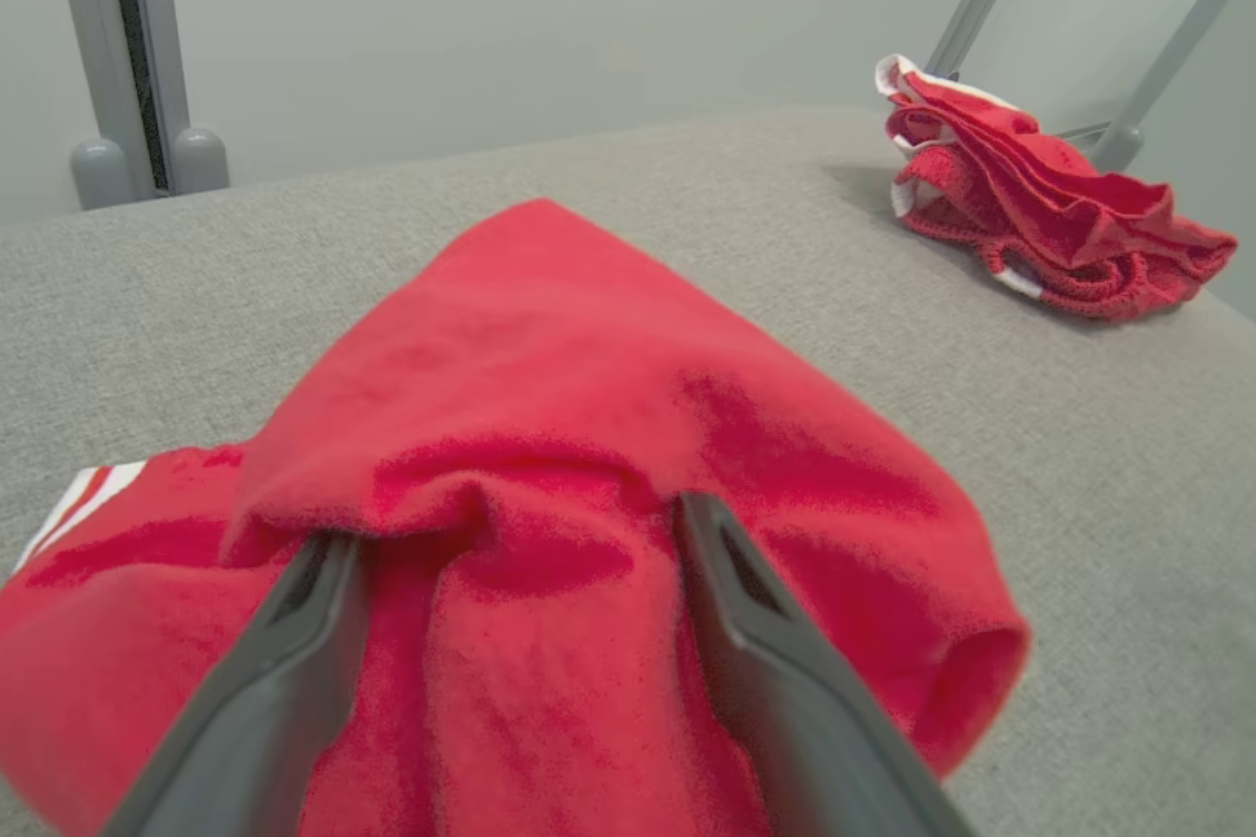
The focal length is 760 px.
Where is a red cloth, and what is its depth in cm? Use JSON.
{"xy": [1076, 233], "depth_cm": 33.3}
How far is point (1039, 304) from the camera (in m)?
0.368
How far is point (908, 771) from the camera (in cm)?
6.5
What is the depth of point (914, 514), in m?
0.104
